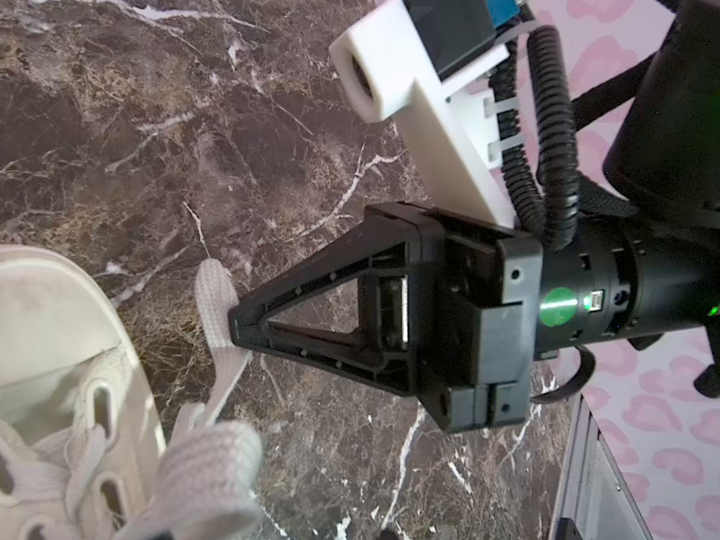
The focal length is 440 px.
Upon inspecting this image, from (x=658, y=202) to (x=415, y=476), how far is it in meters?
0.25

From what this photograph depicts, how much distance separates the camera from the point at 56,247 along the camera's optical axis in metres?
0.19

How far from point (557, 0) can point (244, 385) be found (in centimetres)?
54.1

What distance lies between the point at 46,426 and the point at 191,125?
0.21 meters

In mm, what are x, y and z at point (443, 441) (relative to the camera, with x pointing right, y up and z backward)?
(69, -142, -401)

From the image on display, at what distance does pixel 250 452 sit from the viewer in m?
0.10

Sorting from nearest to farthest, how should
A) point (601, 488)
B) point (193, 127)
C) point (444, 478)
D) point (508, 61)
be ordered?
point (508, 61) → point (193, 127) → point (444, 478) → point (601, 488)

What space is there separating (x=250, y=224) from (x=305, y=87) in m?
0.16

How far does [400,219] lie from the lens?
0.19 meters

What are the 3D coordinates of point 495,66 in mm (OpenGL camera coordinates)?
(46, 68, -178)

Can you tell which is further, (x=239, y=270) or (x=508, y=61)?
(x=239, y=270)

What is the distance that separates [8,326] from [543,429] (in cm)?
58.4

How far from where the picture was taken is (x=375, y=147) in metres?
0.47

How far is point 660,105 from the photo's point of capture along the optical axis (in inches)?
6.97

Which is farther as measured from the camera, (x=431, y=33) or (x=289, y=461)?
(x=289, y=461)

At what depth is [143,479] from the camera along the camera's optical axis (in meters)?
0.14

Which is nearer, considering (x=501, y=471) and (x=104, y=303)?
(x=104, y=303)

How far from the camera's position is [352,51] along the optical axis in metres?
0.16

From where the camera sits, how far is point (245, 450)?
0.10 m

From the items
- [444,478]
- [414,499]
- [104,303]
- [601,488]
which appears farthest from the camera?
[601,488]

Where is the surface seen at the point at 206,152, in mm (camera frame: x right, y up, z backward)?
(-104, 73, -286)

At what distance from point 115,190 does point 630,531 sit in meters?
0.79

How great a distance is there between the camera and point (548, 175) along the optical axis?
158mm
